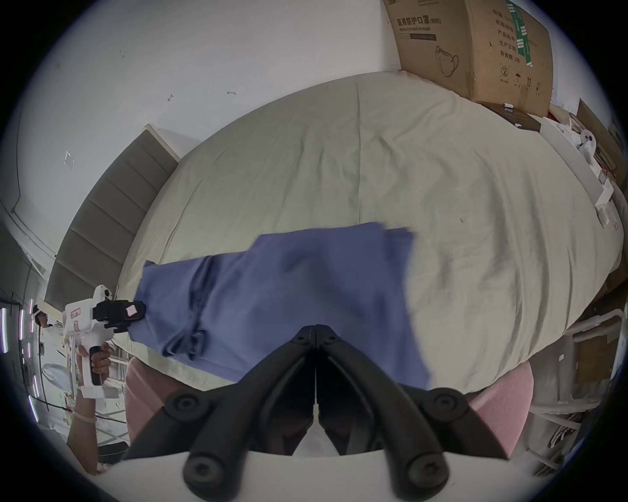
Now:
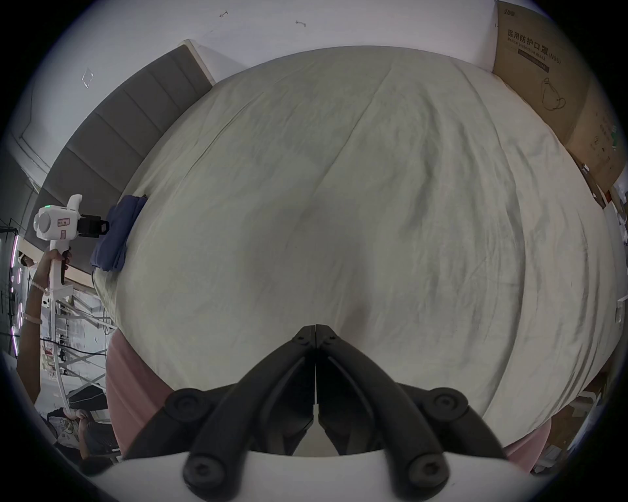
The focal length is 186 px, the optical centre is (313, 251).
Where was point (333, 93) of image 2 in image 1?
[245, 162]
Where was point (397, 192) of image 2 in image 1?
[264, 222]
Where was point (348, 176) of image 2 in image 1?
[242, 222]
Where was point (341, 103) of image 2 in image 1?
[248, 170]
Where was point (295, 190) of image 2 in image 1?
[219, 238]
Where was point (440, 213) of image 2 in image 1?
[286, 224]
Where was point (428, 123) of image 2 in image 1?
[296, 163]
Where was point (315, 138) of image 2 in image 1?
[230, 203]
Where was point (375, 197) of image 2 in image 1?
[253, 230]
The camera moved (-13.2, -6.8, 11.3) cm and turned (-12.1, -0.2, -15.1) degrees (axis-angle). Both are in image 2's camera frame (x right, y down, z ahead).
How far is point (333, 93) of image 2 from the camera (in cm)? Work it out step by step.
In image 1: (245, 162)
Lens distortion: too large to triangulate
Depth by eye ~ 25.4 cm
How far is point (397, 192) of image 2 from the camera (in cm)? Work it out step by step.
In image 1: (264, 222)
Lens distortion: too large to triangulate
Depth by eye ~ 15.6 cm
